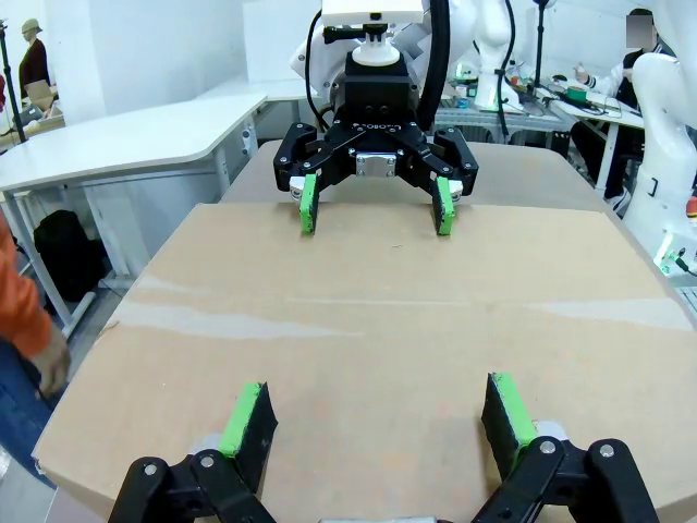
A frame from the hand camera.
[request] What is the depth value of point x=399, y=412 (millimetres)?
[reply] The depth is 142 mm.
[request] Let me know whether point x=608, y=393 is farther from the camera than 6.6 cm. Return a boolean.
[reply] True
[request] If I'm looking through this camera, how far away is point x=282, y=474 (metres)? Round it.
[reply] It's about 0.12 m away.
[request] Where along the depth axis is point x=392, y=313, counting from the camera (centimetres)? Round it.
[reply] Roughly 19 cm.
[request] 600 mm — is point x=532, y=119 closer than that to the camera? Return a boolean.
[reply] False
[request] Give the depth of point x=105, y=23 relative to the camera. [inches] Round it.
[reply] Maybe 46 in.
